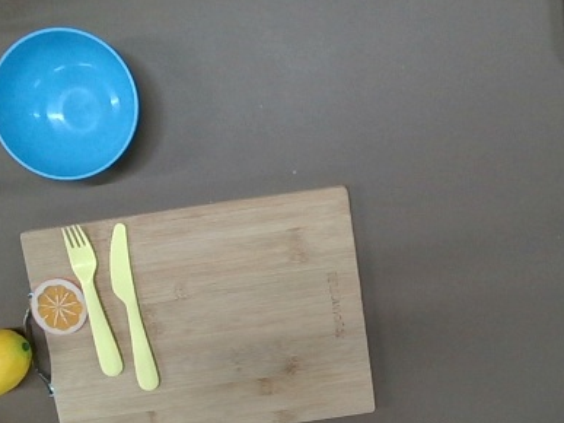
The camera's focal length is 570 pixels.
The orange at (57,305) measures 2.1 inches across.
Seen from the camera, the wooden cutting board lies at a depth of 22.3 inches.
